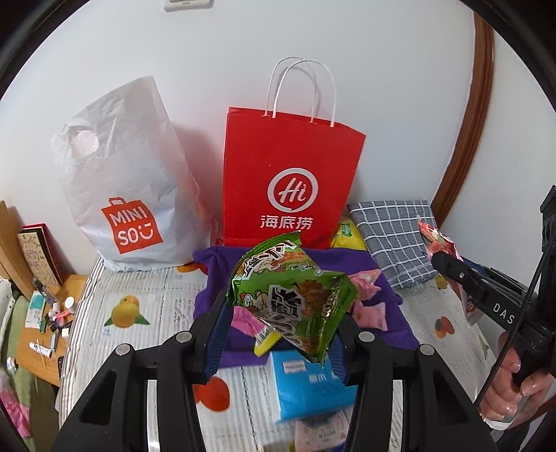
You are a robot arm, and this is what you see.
* **object width the white round logo (centimetres):** 8.7
* **the white round logo depth from viewpoint (centimetres):** 34.4
* **estimated 3D distance, the purple towel located at [221, 259] to the white round logo located at [296, 190] (centimetres):** 17.7
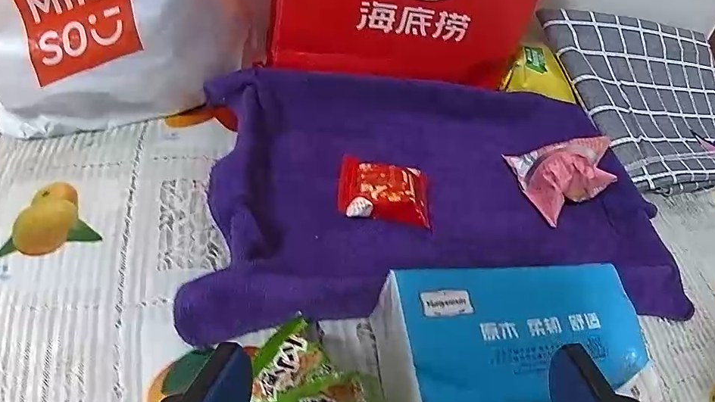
* **object width the red snack located at [381, 191] (centimetres):** 4.1
* **the purple towel depth from viewpoint (centimetres):** 29.5
* **estimated 3D distance, the red snack located at [381, 191] to the pink snack located at [554, 174] (centimetres):** 13.9
